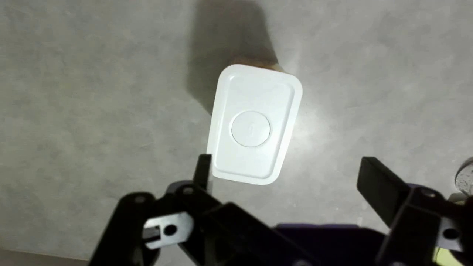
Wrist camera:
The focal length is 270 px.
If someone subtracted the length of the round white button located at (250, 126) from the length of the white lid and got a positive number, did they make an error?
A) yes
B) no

B)

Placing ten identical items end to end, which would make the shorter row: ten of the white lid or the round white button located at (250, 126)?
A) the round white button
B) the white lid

A)

